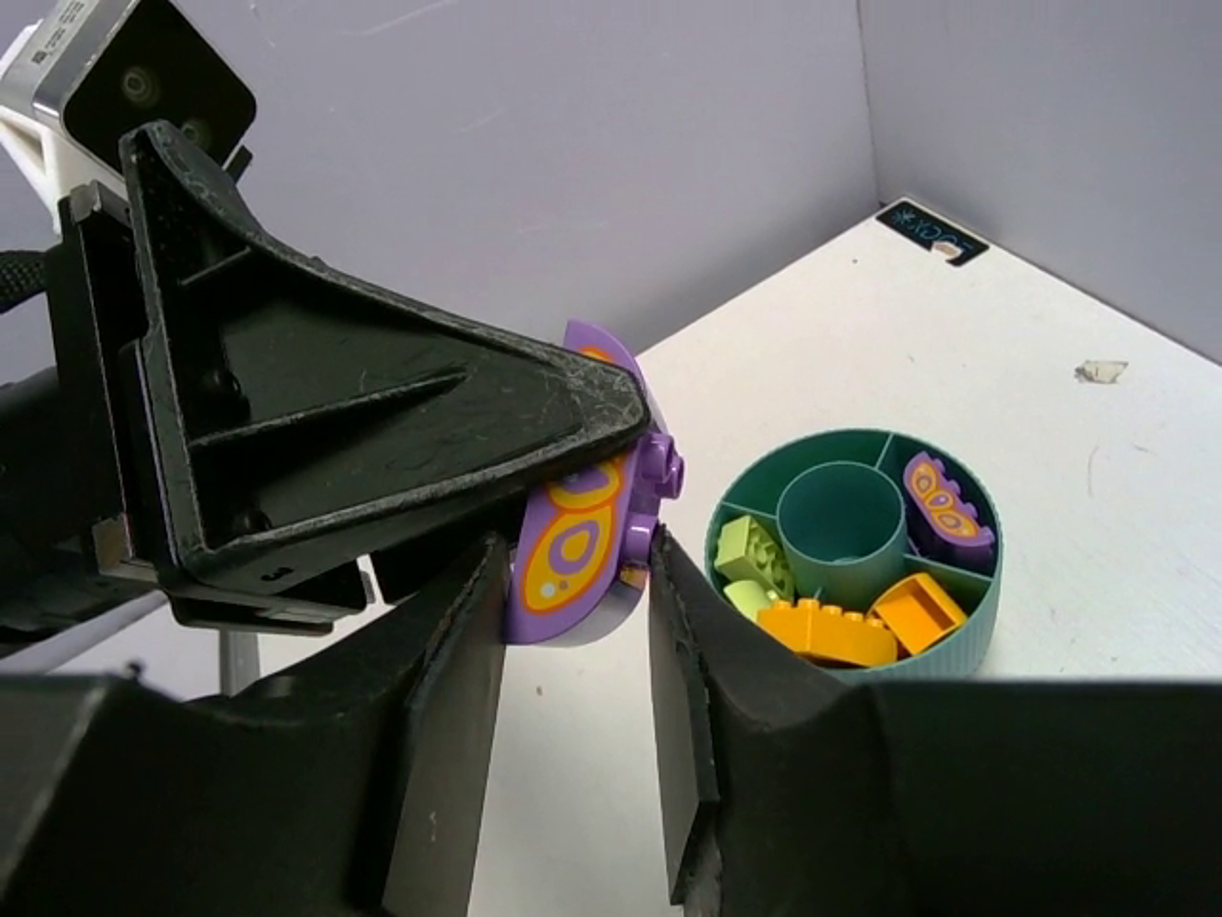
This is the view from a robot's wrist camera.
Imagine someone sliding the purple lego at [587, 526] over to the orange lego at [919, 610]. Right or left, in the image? Right
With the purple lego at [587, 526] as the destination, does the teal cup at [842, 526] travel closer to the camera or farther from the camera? Closer
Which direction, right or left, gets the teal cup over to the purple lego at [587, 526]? Left
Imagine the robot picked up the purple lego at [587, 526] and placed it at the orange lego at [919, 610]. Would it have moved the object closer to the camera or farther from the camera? Farther
